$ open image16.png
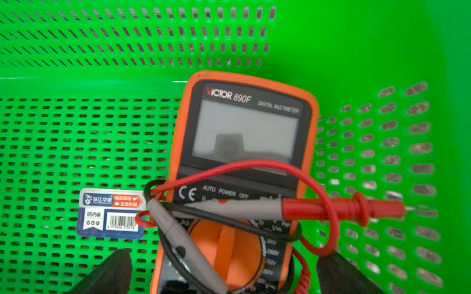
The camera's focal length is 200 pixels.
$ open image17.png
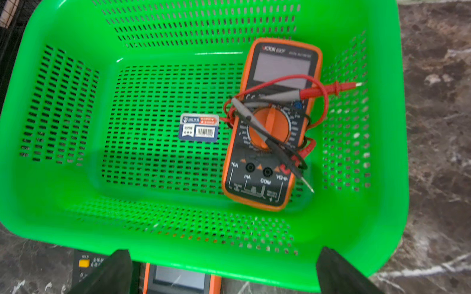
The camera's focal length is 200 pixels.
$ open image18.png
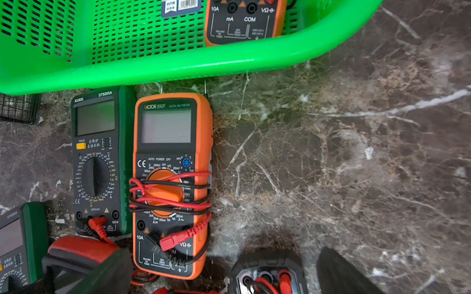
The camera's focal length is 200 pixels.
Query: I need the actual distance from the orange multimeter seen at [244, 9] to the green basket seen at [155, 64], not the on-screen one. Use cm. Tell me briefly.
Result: Approximately 10.7 cm.
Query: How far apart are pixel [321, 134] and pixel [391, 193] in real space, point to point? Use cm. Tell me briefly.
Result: About 7.7 cm apart.
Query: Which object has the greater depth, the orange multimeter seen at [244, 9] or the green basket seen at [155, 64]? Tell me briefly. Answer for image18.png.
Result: The orange multimeter, by depth.
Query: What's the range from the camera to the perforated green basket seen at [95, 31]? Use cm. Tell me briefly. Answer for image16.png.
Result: Close to 12.2 cm.
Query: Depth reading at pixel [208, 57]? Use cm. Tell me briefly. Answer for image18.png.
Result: Close to 12.9 cm.
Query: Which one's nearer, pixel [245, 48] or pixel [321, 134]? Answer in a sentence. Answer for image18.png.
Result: Pixel [245, 48] is nearer the lens.
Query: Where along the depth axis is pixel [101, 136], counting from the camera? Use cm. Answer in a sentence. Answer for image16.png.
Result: I'd estimate 15.7 cm.
